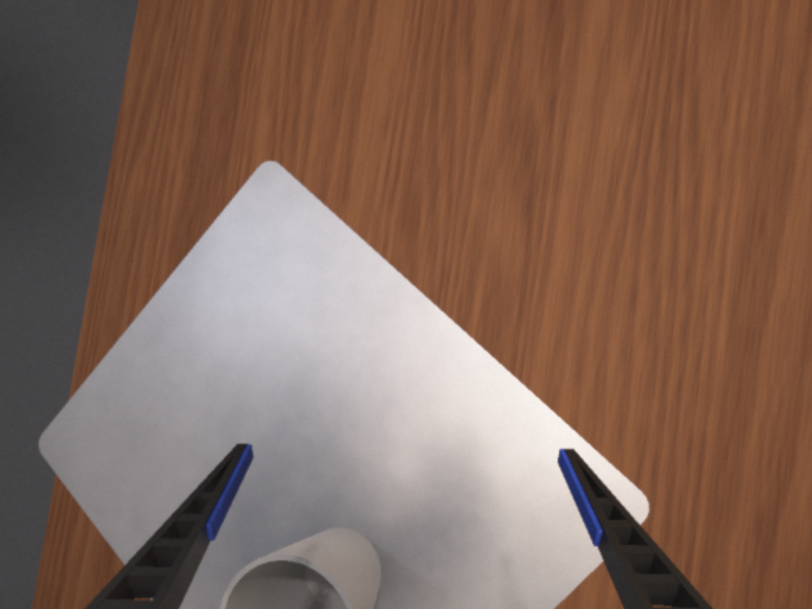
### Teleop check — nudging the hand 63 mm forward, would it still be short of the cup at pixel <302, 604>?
Yes

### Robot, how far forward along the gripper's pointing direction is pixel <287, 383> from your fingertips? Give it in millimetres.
Around 173 mm forward.

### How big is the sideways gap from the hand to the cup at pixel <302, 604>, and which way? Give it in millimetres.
Should be 67 mm to the left.

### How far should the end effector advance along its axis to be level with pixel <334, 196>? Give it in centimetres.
About 22.8 cm, forward only.

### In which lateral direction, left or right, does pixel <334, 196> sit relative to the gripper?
Left for pixel <334, 196>.

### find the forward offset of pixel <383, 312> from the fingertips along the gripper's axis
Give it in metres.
Roughly 0.182 m ahead of the tips.

